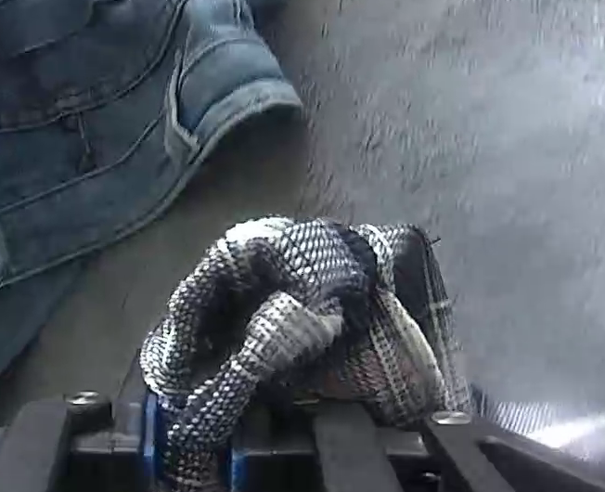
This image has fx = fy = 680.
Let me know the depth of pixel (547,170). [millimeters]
253 millimeters
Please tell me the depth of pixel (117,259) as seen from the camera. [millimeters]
332 millimeters
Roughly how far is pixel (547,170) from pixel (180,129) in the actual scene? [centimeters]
15.2 centimeters
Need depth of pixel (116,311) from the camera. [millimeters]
324 millimeters
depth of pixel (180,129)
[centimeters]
28.9 centimeters
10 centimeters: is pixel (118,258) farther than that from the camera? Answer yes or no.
yes
